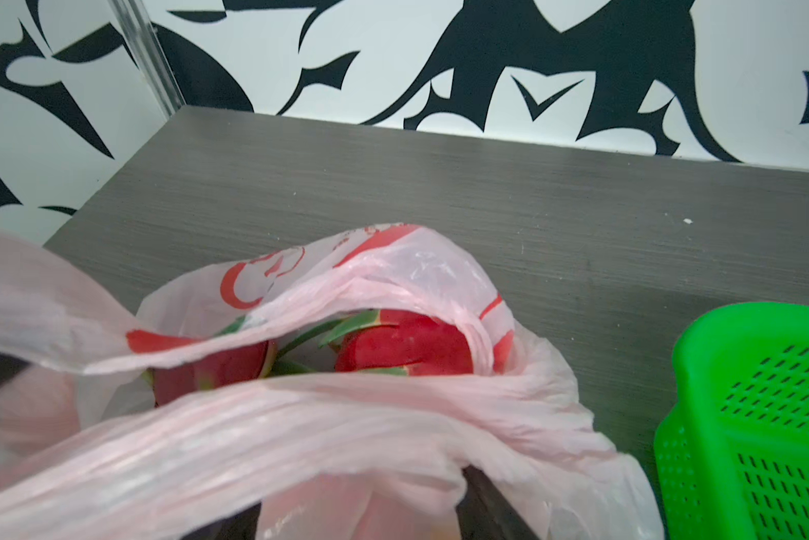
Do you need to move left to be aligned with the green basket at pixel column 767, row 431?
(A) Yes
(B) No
(B)
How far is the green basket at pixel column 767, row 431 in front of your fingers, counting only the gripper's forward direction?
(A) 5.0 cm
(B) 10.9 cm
(B)
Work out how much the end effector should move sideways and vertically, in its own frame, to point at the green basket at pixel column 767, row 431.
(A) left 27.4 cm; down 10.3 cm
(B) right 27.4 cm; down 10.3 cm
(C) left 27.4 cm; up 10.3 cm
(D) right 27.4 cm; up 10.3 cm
(B)
